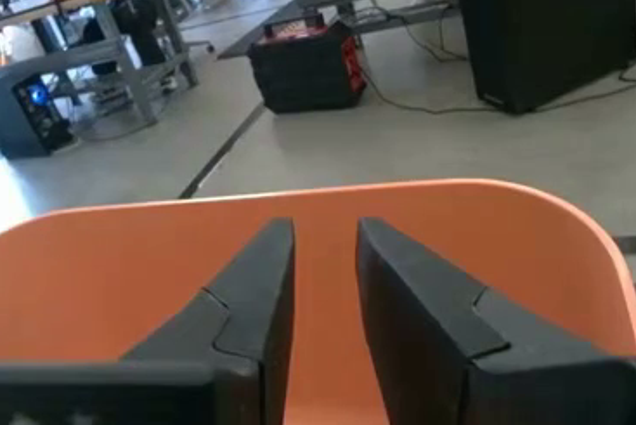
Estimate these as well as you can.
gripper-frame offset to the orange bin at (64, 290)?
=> Left: 124 mm, then down: 113 mm, then forward: 153 mm.
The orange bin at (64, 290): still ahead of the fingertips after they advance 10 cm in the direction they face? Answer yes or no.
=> Yes.
